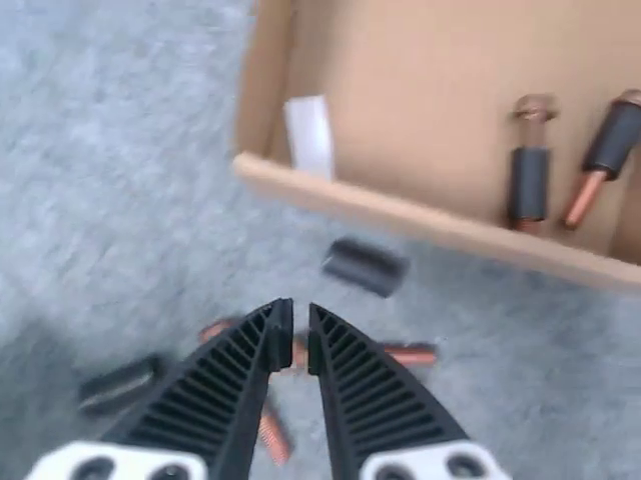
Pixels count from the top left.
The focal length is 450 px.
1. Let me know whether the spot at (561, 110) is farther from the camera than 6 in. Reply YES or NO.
YES
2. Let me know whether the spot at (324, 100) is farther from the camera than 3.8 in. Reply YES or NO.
YES
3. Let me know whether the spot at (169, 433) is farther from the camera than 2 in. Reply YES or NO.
YES
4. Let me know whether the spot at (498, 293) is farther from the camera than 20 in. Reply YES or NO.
NO
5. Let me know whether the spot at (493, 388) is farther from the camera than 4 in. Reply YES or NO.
YES
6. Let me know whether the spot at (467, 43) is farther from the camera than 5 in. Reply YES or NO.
YES
